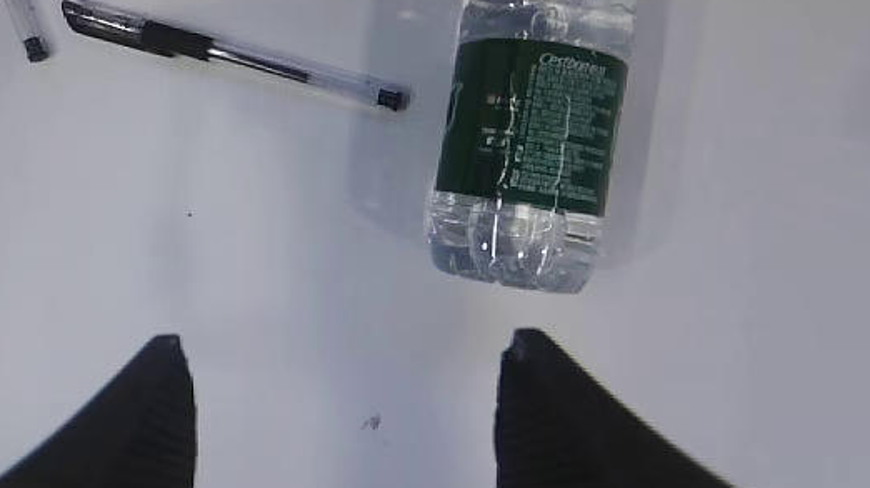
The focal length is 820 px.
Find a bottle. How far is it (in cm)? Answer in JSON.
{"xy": [515, 212], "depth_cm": 26.9}
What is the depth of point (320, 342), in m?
0.338
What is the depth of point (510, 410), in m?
0.109
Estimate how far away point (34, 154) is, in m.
0.361
